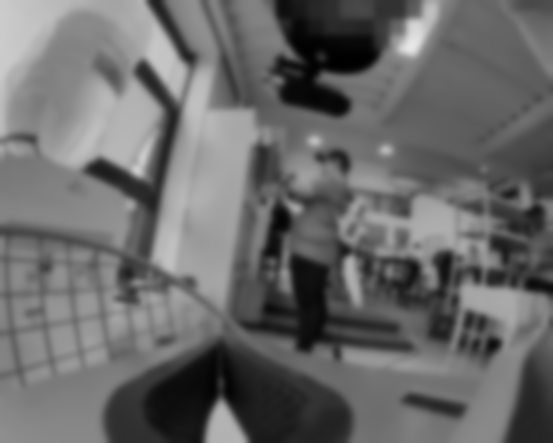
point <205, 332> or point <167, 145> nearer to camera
Point <205, 332>, by the look of it.
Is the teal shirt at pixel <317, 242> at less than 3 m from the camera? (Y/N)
Y.
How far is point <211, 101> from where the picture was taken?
Close to 1.56 m.
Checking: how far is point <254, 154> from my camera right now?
That's 1.62 m.
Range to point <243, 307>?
1.80 m from the camera.
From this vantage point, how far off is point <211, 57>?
Estimated at 1.57 m.
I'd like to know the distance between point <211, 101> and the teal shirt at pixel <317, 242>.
roughly 1.42 m
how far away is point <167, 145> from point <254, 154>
About 0.70 m.
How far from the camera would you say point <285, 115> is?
It's about 2.71 m away.
